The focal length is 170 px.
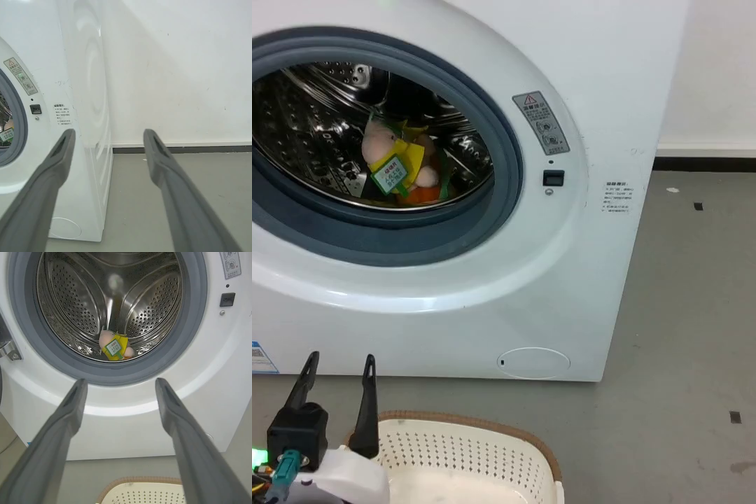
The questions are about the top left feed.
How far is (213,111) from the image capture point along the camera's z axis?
891 mm

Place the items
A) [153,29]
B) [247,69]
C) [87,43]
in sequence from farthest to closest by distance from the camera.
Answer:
[247,69], [153,29], [87,43]

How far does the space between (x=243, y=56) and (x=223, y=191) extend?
58.2 centimetres

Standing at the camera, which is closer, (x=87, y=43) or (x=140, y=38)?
(x=87, y=43)

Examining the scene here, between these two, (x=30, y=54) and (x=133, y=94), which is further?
(x=133, y=94)

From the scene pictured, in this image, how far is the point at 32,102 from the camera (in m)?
0.355

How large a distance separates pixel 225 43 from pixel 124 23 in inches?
17.21

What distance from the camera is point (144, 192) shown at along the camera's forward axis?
759 millimetres

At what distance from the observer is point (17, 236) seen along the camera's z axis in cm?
5.0

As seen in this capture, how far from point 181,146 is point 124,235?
1.790ft

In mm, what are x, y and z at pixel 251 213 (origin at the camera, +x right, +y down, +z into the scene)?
(454, 318, 660)

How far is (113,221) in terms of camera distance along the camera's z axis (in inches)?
25.12

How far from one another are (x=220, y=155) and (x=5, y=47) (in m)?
1.035

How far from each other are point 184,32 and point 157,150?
792 millimetres

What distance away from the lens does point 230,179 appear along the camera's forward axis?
812mm

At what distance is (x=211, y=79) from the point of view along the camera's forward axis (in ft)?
2.706

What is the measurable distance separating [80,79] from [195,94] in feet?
2.103

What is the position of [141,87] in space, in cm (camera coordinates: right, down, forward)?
(7.0, -18.6, 83.8)

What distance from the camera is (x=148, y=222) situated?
0.636 m

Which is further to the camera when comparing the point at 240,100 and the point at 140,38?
the point at 240,100

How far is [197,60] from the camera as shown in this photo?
788mm

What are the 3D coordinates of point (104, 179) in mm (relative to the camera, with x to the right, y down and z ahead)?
(-83, 204, 649)

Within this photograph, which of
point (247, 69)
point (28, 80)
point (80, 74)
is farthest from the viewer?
point (247, 69)
